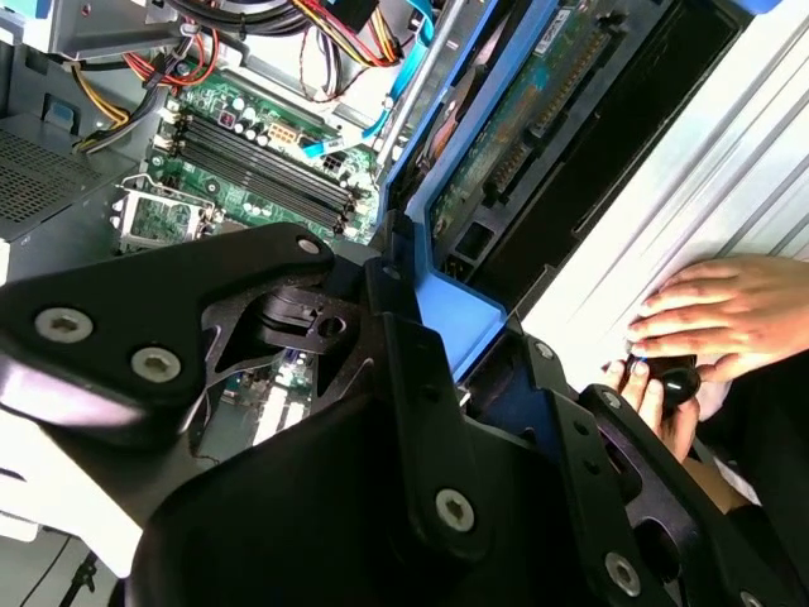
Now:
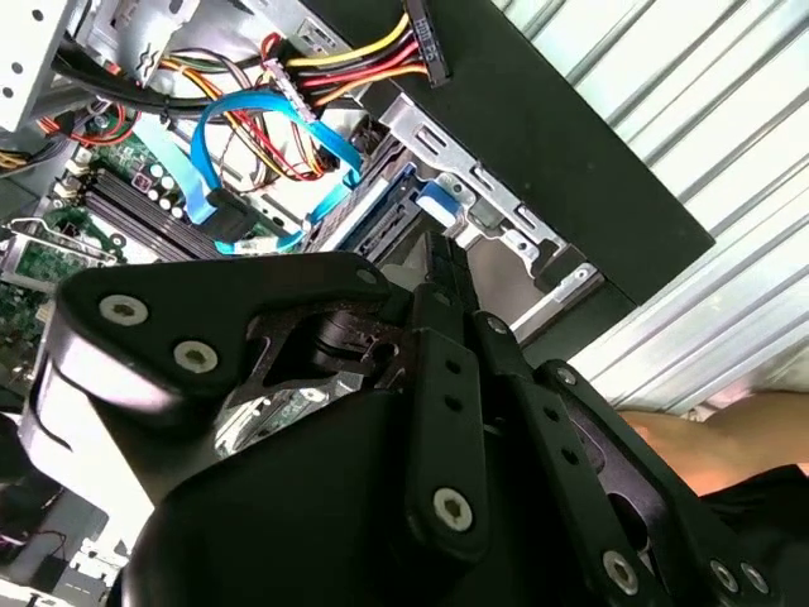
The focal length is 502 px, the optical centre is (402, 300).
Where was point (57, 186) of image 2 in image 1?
[156, 138]
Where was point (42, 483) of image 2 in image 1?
hidden
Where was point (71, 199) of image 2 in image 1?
[169, 149]
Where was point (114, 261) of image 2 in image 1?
[212, 207]
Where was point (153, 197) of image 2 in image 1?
[239, 131]
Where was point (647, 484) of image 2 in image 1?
on the gripper
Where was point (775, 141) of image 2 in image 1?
out of view
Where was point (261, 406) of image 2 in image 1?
hidden
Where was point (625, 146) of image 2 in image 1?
out of view
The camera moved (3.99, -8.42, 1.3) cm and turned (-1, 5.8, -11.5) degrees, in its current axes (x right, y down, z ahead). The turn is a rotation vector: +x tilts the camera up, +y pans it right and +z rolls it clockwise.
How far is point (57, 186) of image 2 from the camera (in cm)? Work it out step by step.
Same point in image 1: (156, 138)
Lens distortion: small
Without the rotation = (156, 138) rotated by (1, -5.8, 11.5) degrees = (129, 65)
Parallax in y = 65 - 186 = -121 px
Pixels from centre = 65 - 300 = -235 px
Depth = (focal length * move down - pixels from centre * move ahead) / parallax = (502 * (-8.42) - (-235) * 1.3) / (-121) = (-4226.84 - (-305.5)) / (-121) = -3921.34 / (-121) = 32.4 cm
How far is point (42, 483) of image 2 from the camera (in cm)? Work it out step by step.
Same point in image 1: hidden, so can't triangulate
Estimated depth: about 34.6 cm
